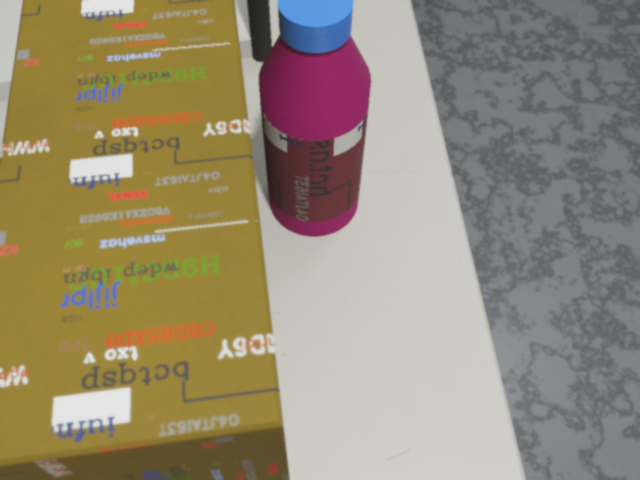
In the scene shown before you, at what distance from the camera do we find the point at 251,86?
421 millimetres

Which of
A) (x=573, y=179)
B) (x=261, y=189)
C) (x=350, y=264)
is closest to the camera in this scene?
(x=350, y=264)

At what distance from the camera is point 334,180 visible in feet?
1.053

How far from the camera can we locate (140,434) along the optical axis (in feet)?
0.372

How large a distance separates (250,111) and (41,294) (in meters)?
0.296

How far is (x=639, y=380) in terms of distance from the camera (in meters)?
1.156

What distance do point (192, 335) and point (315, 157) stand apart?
19.0 centimetres

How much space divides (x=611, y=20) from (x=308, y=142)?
5.352 feet

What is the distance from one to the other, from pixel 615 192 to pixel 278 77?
1.264m

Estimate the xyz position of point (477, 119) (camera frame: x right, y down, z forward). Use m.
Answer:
(0.352, -0.269, 1.476)

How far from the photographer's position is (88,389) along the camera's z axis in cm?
11.7

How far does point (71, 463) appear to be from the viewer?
11.6cm

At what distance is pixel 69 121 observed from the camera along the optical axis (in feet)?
0.495

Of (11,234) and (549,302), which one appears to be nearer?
(11,234)

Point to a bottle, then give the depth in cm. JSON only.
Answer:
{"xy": [314, 117], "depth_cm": 28.1}

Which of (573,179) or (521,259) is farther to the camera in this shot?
(573,179)

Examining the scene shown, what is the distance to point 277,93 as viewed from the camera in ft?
0.924

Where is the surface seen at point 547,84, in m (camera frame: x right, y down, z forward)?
(0.529, -0.362, 1.536)
